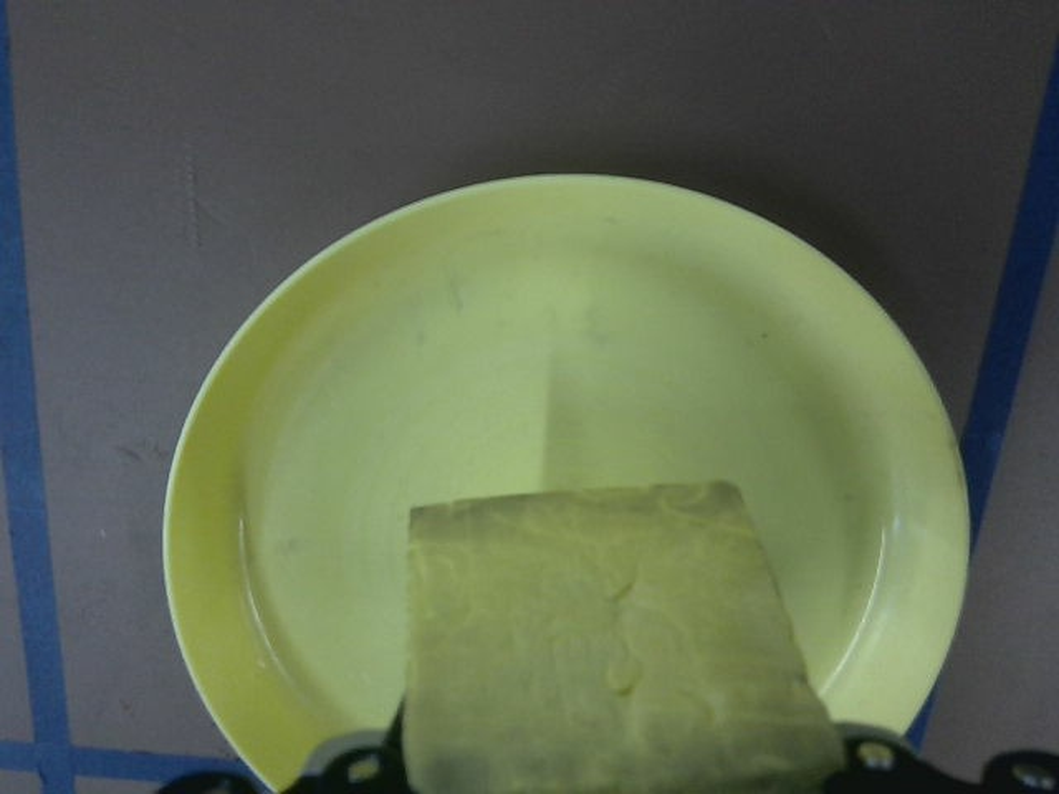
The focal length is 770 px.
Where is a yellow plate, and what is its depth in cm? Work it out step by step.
Pixel: (535, 331)
Endpoints: (168, 502), (950, 431)
Size in the image = √((950 − 168)² + (502 − 431)²) = 785 px
Real size ≈ 17.8 cm
Depth = focal length × real size / size in the image = 770 × 17.8 / 785 = 17.5 cm
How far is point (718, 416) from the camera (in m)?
0.189
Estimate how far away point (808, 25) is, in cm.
16.8
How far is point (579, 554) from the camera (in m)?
0.137
